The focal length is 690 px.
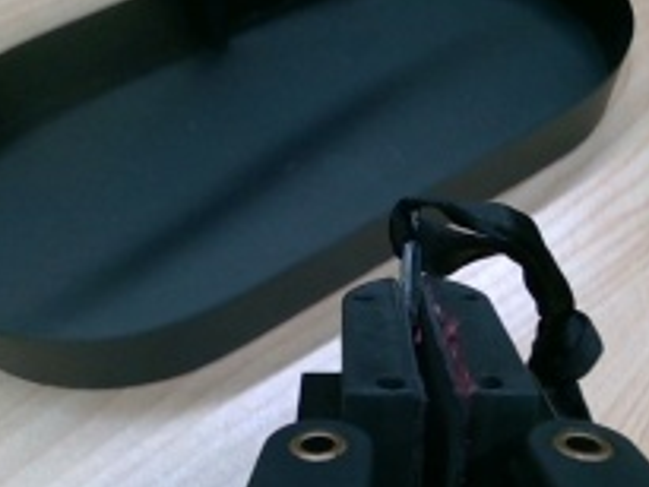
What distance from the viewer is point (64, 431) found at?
8.15 inches

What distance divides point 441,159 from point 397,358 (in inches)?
7.69

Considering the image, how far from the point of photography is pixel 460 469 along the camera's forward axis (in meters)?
0.077

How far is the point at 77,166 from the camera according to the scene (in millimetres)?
275

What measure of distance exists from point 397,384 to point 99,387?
0.159 metres

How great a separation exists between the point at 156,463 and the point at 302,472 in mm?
149

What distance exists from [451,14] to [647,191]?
0.422 ft

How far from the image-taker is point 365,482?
6.4 cm

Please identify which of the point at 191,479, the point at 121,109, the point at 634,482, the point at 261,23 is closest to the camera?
the point at 634,482

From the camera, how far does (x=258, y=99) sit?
11.60 inches

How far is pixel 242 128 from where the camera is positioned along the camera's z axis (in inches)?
11.18

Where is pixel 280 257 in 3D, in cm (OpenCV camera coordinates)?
(-1.5, 0.5, 24.3)

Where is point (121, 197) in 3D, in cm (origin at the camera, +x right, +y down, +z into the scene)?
(-7.6, -1.7, 26.3)

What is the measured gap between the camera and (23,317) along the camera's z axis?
0.758ft

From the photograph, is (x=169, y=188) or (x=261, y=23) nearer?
(x=169, y=188)

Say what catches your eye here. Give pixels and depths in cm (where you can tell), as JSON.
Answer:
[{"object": "strap", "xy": [514, 245]}, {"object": "black oval tray", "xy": [64, 352], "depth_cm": 19.7}]

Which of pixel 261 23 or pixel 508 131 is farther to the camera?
pixel 261 23

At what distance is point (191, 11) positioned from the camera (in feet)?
1.008
